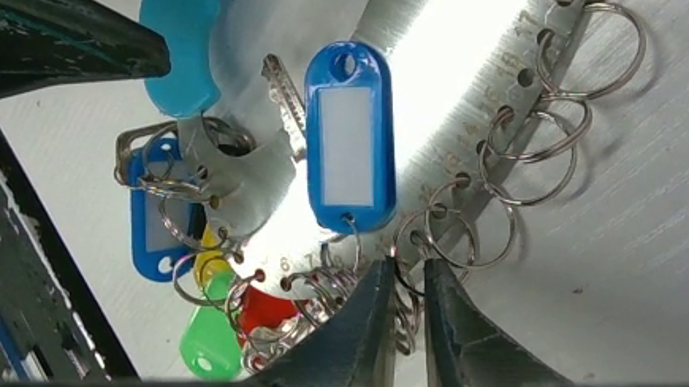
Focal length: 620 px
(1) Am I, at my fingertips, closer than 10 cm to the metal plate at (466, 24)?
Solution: Yes.
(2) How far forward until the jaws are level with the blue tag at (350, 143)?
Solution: The along-axis distance from the fingertips to the blue tag at (350, 143) works out to 0.027 m.
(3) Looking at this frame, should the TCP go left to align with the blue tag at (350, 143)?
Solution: Yes.
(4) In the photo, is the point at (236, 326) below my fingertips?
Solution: Yes.
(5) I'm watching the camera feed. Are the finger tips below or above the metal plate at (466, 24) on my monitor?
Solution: The finger tips appear below the metal plate at (466, 24) in the photo.
